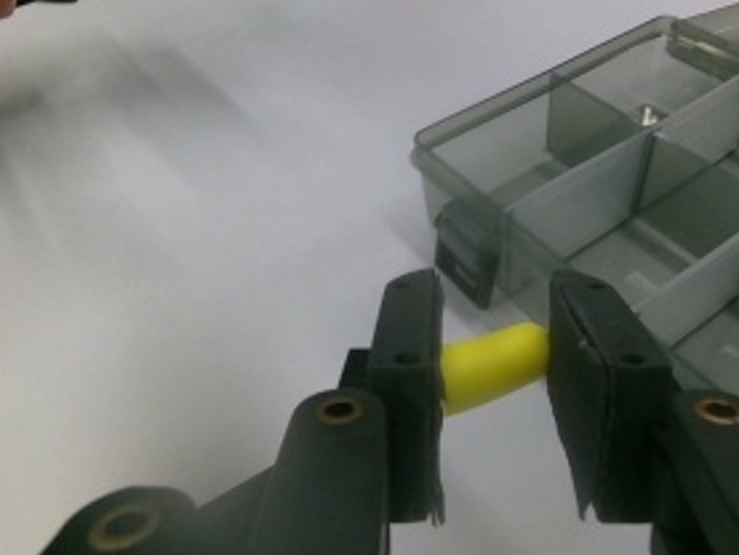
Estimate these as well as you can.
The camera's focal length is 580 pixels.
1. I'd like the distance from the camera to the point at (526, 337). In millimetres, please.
Around 89 millimetres.
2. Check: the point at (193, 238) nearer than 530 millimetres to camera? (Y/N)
Y
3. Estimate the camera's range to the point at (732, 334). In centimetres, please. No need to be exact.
Close to 17 centimetres.
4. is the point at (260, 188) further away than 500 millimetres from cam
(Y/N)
N
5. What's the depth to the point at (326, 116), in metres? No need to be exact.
Roughly 0.29 metres from the viewpoint.
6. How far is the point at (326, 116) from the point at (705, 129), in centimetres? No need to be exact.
About 17 centimetres apart.
